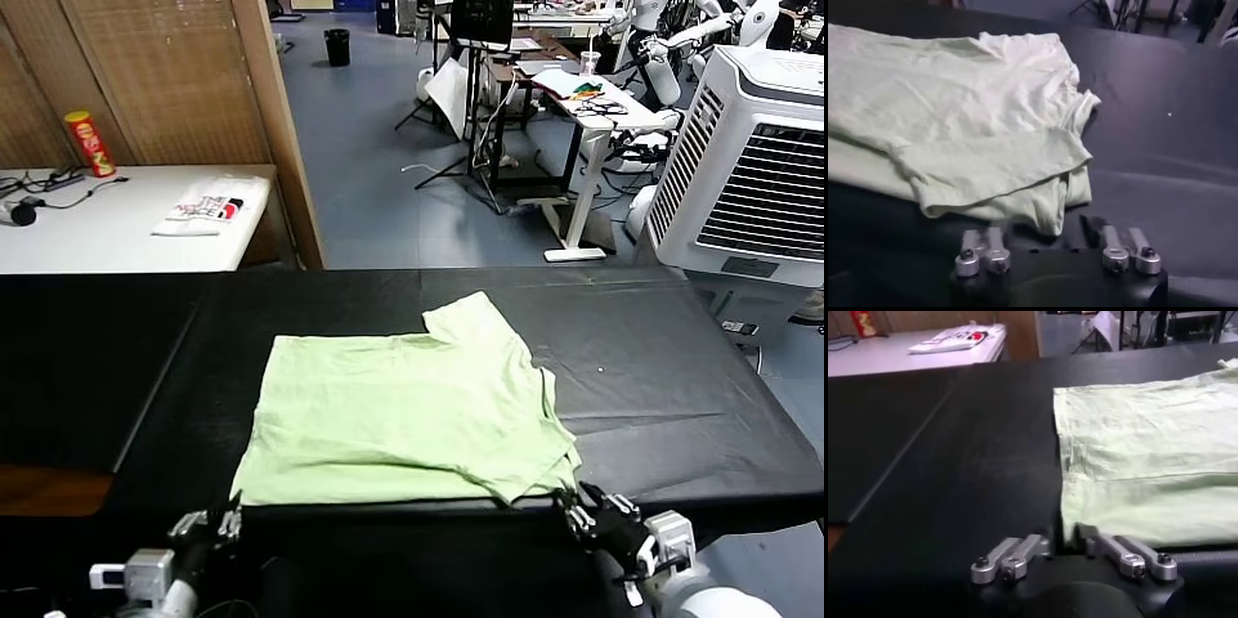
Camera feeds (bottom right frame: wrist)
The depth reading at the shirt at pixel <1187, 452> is 11.4 inches.
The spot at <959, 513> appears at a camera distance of 10.8 inches.
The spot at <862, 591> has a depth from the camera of 8.9 inches.
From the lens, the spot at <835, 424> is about 19.5 inches away.
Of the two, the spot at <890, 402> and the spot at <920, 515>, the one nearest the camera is the spot at <920, 515>.
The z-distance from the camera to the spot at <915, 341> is 39.3 inches.
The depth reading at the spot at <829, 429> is 19.0 inches.
